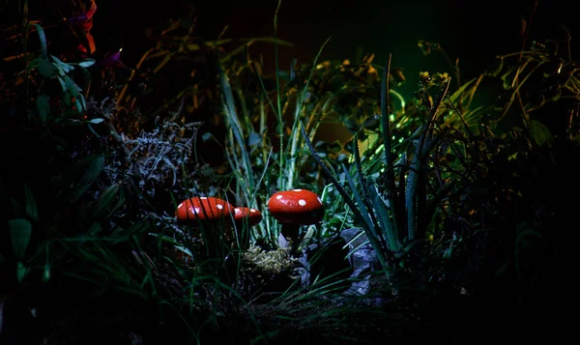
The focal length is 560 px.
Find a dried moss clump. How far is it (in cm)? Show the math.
Location: (267, 262)
Edges: (243, 259), (295, 263)
Size in pixels = √((295 − 243)² + (263 − 259)²) = 52 px
Real size ≈ 7.2 cm
Depth = focal length × real size / size in pixels = 560 × 7.2 / 52 = 77.5 cm
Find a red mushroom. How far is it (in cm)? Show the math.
Location: (295, 210)
Edges: (270, 212), (323, 208)
Size in pixels = √((323 − 270)² + (212 − 208)²) = 53 px
Real size ≈ 7.5 cm
Depth = focal length × real size / size in pixels = 560 × 7.5 / 53 = 79.2 cm
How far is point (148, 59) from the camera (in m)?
1.063
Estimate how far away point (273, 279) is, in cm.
76.5
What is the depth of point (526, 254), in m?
0.589
